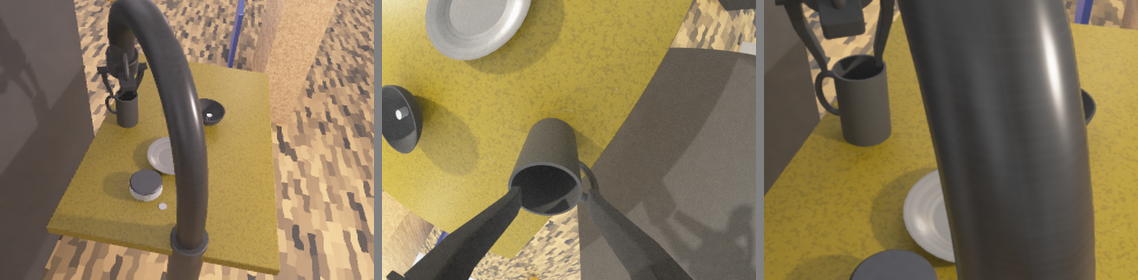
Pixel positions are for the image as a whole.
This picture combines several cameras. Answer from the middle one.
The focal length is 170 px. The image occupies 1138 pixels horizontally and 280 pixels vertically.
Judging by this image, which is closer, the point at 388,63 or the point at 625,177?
the point at 388,63

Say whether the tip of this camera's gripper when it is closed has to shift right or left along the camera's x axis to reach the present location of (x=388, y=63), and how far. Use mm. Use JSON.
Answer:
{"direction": "left", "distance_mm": 305}

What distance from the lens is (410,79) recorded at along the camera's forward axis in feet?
0.61

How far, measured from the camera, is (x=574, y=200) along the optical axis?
163mm

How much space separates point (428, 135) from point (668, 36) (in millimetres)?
407

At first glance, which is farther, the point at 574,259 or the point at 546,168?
the point at 574,259

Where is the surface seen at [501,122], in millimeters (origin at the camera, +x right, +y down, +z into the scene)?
(-94, -25, 229)

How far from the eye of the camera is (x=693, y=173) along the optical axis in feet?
1.11

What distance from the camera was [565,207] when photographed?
0.17 metres

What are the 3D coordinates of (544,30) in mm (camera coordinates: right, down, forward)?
(-26, -131, 178)

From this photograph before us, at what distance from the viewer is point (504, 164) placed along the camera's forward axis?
10.30 inches

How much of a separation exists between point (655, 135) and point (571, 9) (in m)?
0.48

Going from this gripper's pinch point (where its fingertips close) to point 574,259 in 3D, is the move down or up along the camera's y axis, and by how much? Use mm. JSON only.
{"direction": "down", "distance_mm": 1434}

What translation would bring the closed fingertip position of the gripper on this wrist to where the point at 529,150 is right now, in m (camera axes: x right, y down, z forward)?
(-0.025, -0.042, 0.010)

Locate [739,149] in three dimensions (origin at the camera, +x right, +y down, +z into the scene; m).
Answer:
(0.355, 0.018, 0.238)

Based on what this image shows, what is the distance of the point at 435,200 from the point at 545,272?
8.269 ft

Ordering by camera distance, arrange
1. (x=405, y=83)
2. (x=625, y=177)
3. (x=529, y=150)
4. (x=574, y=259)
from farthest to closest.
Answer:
(x=574, y=259) > (x=625, y=177) > (x=405, y=83) > (x=529, y=150)

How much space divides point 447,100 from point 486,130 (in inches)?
3.12

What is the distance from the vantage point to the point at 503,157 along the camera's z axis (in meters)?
0.26

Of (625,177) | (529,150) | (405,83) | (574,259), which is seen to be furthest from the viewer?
(574,259)

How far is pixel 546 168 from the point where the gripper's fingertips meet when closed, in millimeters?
91

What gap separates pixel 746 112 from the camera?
0.24 metres

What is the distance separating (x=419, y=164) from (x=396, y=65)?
0.669 feet

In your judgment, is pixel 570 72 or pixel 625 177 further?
pixel 625 177

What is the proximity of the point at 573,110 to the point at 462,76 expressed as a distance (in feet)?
0.53

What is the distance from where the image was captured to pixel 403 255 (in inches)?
25.79

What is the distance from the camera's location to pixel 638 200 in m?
0.47
